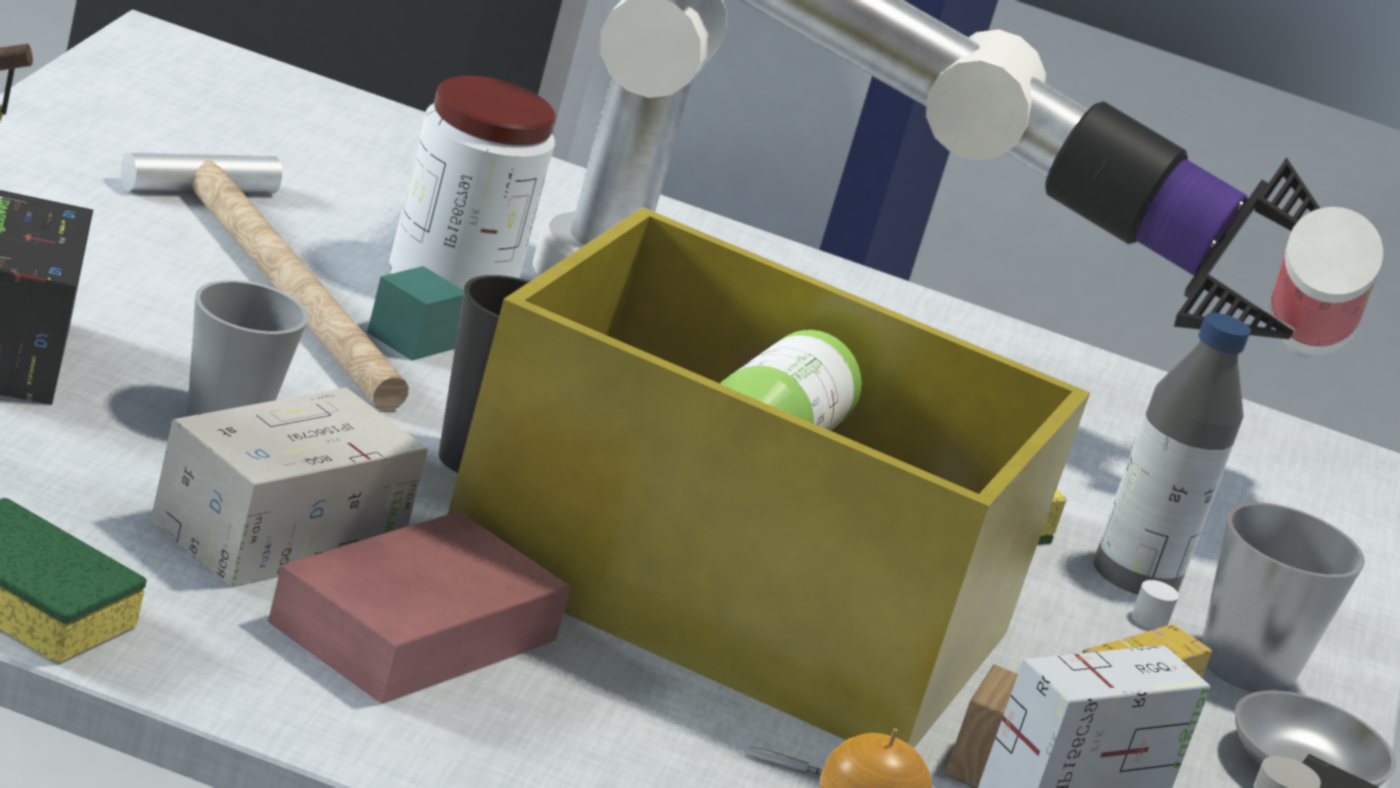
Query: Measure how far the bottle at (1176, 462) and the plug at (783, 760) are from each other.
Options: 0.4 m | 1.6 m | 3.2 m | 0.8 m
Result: 0.4 m
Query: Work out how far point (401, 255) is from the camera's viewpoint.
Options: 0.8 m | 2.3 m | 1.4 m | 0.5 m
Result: 2.3 m
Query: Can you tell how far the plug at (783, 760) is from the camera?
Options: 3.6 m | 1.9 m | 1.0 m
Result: 1.9 m
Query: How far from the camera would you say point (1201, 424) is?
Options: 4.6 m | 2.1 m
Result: 2.1 m
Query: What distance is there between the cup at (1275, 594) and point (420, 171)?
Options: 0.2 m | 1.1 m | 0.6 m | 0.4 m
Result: 0.6 m
